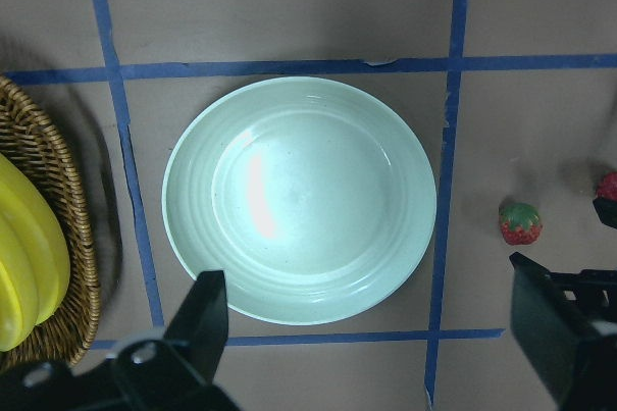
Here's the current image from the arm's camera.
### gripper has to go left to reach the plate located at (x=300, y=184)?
Yes

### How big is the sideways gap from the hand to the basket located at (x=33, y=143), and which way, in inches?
9.0 to the left

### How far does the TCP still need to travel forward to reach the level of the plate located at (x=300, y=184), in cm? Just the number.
19.8

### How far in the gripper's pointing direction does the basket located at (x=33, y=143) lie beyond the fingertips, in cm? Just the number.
17.8

